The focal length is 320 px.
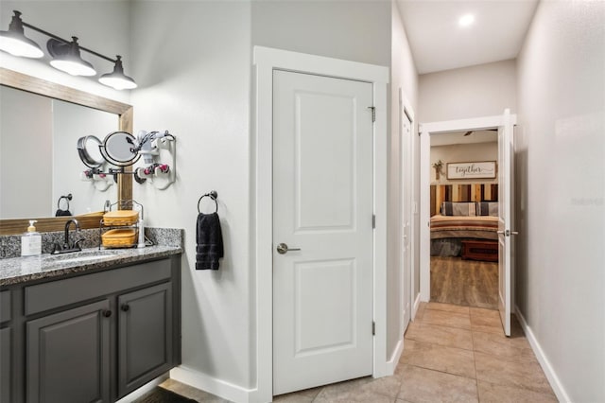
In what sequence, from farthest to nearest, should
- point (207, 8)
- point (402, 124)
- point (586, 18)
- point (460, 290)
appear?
1. point (460, 290)
2. point (402, 124)
3. point (207, 8)
4. point (586, 18)

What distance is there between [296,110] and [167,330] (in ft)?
5.45

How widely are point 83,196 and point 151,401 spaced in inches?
55.9

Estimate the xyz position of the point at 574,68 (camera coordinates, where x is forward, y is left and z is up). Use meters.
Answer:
(1.84, -1.57, 0.77)

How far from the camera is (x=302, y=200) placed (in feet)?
6.74

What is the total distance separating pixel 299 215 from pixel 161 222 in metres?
1.00

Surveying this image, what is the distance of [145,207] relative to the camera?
2.32 meters

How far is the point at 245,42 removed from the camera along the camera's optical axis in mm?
1947

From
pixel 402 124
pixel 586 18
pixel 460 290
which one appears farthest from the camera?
pixel 460 290

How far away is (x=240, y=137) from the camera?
6.44 feet

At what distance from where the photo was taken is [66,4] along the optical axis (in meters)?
2.07

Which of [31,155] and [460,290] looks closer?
[31,155]

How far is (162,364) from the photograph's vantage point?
2.04 m

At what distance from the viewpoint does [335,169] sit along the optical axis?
2.12 meters

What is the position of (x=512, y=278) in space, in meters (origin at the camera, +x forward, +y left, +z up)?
(3.62, -2.39, -0.88)

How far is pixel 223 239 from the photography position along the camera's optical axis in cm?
201

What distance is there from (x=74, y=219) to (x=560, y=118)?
3.26 metres

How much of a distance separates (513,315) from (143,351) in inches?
146

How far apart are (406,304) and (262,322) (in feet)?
5.58

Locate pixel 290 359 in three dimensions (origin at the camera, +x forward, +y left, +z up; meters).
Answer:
(2.04, 0.08, -1.01)

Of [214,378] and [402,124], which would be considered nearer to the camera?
[214,378]

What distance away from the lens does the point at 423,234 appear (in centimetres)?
395
